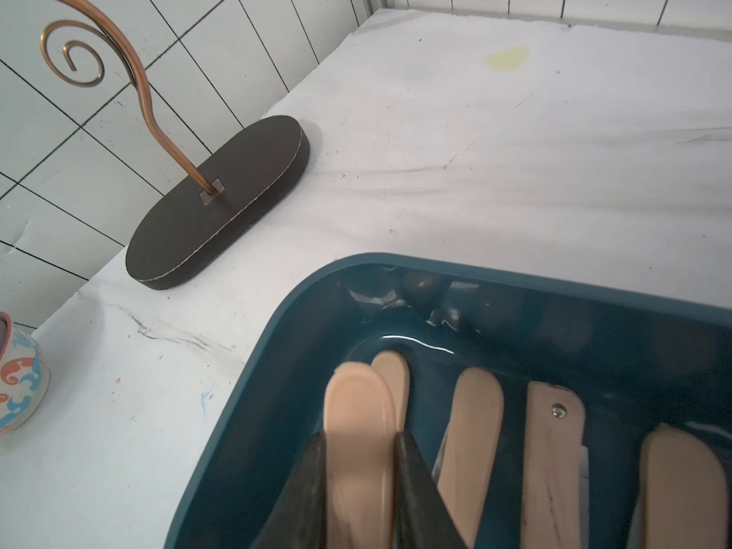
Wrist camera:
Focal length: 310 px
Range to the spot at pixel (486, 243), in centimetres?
20 cm
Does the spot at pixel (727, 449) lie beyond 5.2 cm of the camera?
yes
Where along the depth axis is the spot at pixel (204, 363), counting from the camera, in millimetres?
234 mm
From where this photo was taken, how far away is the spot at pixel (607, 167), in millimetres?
196 mm
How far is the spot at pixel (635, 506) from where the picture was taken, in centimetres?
12 cm
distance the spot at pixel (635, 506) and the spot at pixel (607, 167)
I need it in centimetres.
17 cm
